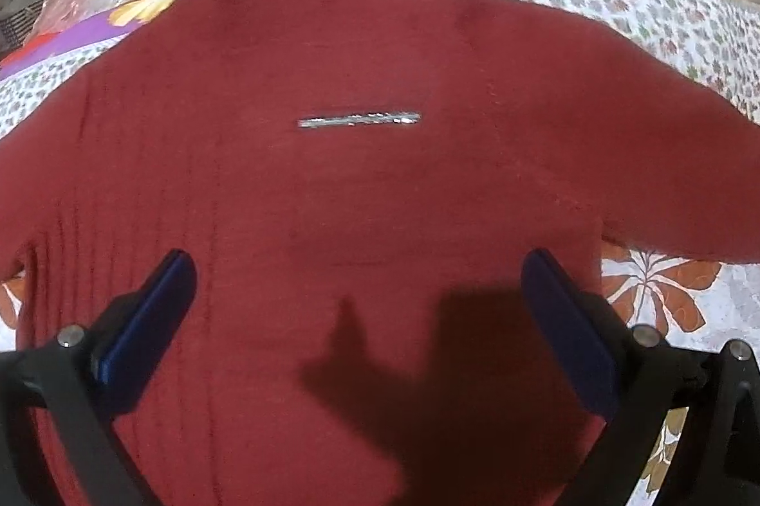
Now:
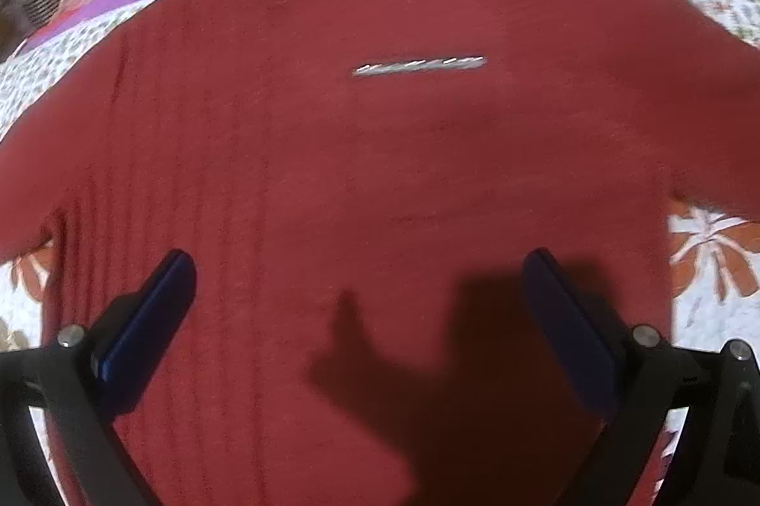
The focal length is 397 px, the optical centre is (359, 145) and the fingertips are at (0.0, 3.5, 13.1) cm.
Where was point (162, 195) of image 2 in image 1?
[124, 233]
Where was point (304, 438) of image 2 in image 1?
[254, 459]
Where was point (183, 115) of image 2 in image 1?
[142, 158]
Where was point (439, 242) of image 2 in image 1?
[374, 286]
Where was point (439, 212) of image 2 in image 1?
[375, 259]
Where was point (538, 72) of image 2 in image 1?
[474, 125]
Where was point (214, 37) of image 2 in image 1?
[171, 84]
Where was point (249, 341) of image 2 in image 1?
[203, 372]
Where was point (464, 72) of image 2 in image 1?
[402, 125]
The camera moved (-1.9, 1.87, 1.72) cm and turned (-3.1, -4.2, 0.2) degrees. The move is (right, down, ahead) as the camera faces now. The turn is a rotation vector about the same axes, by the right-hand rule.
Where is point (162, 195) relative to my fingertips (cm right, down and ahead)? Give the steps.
Match in image 1: (124, 233)
Lens distortion: too large to triangulate
Depth by eye ≈ 26.3 cm
Right of the camera ≈ -14.4 cm
Down from the camera ≈ 3.7 cm
Offset = (right, down, depth) − fingertips = (-14.4, 3.7, 26.3) − (0.0, 3.5, 13.1) = (-14.4, 0.2, 13.2) cm
Would the fingertips close on that exact spot? no
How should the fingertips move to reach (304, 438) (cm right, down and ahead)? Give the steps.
Match in image 1: (254, 459)
Lens distortion: too large to triangulate
Depth by eye ≈ 18.0 cm
Right of the camera ≈ -3.1 cm
Down from the camera ≈ 16.8 cm
Offset = (right, down, depth) − fingertips = (-3.1, 16.8, 18.0) − (0.0, 3.5, 13.1) = (-3.1, 13.3, 4.9) cm
Would the fingertips close on that exact spot? no
